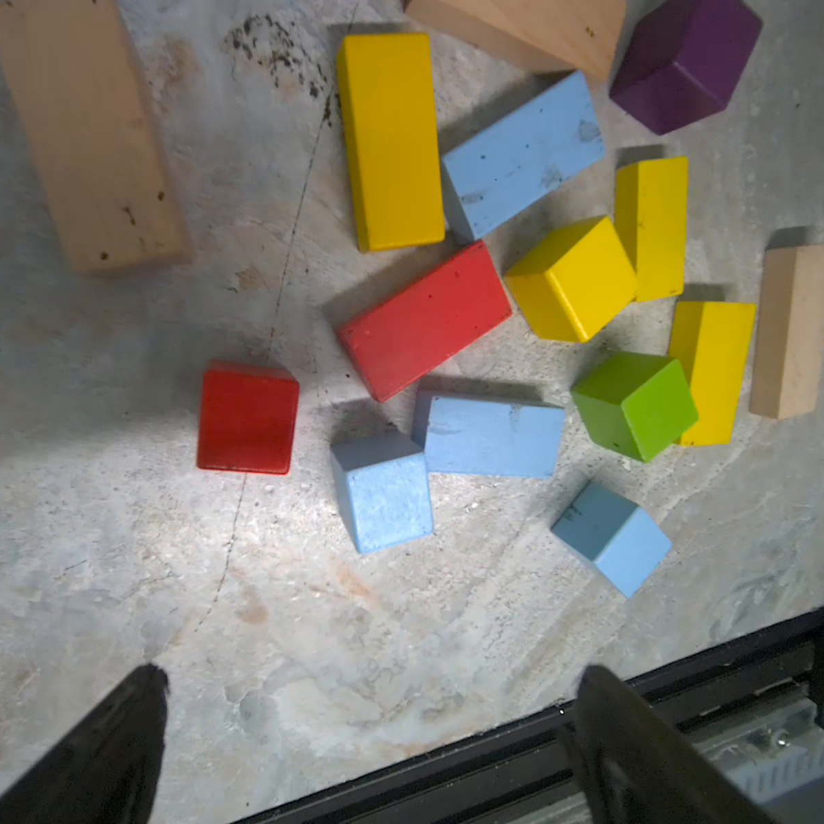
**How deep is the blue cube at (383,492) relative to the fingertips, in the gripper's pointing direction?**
About 7.0 cm.

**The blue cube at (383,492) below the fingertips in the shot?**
No.

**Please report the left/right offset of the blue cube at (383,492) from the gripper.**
0.5 cm to the right.

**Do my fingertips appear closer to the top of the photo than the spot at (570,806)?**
Yes.

